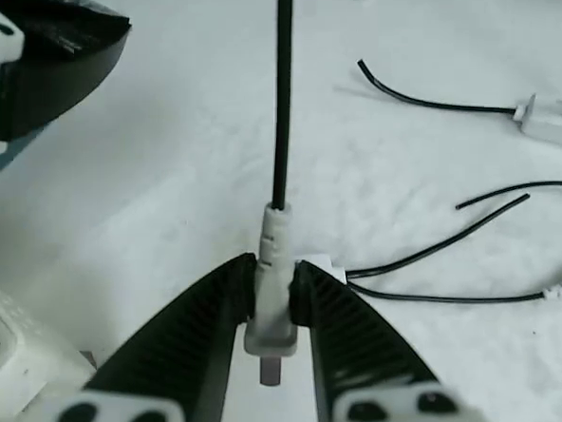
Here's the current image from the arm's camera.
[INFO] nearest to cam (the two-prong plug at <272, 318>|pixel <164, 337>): pixel <164, 337>
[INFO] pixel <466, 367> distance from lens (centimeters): 24
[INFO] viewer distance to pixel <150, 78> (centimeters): 41
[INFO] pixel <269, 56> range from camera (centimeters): 41
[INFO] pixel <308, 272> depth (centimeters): 13
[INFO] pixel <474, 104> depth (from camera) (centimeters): 35
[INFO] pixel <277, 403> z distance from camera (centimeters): 24
